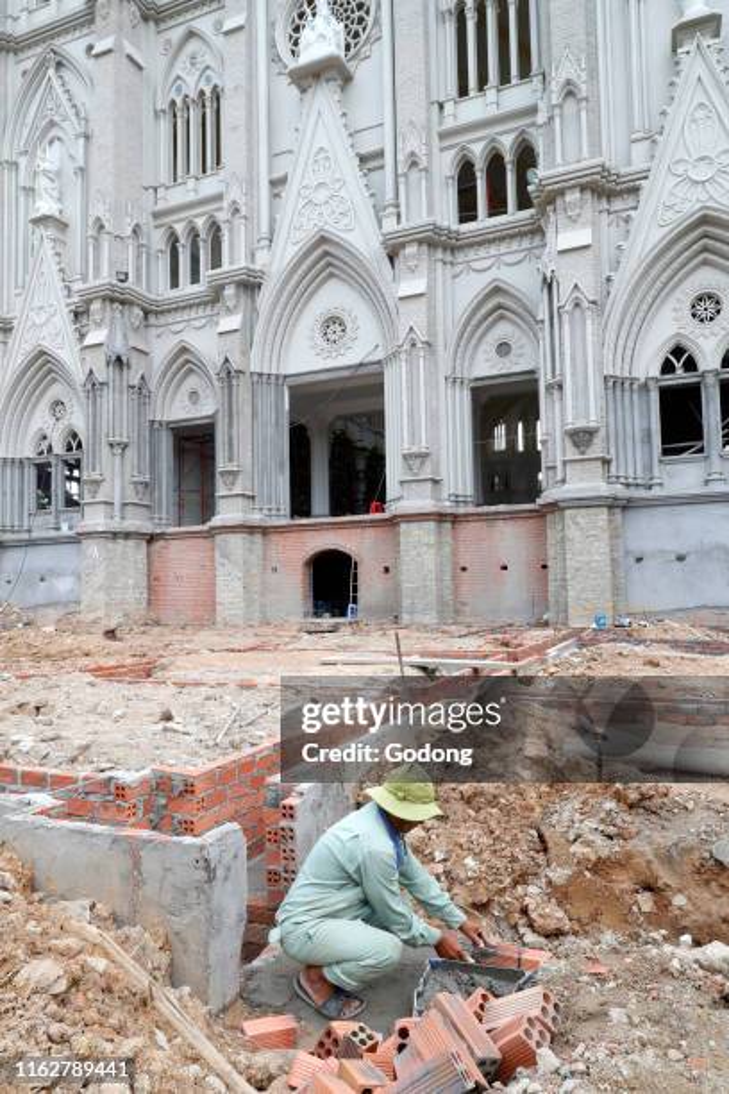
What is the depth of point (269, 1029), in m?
3.277
